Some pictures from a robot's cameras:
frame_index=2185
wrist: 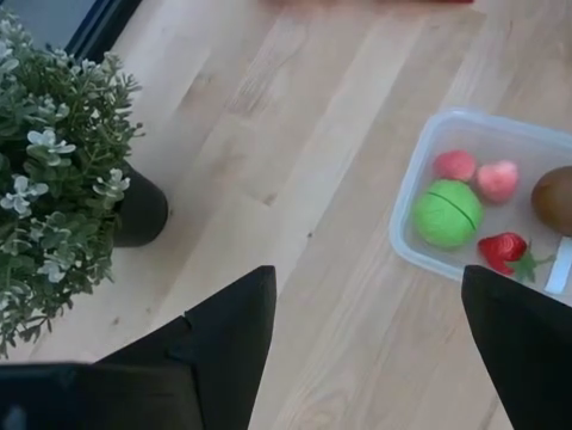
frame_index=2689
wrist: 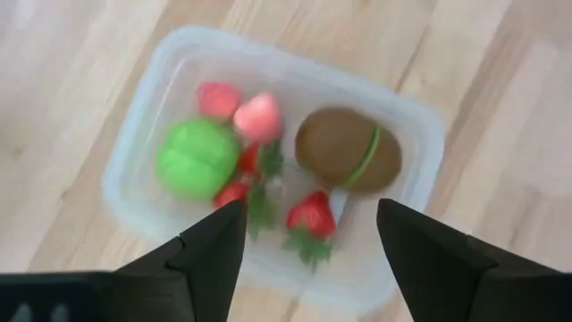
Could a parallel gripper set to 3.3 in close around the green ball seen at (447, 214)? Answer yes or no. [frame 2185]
yes
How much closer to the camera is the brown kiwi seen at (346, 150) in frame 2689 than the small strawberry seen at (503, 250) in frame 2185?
4.9 in
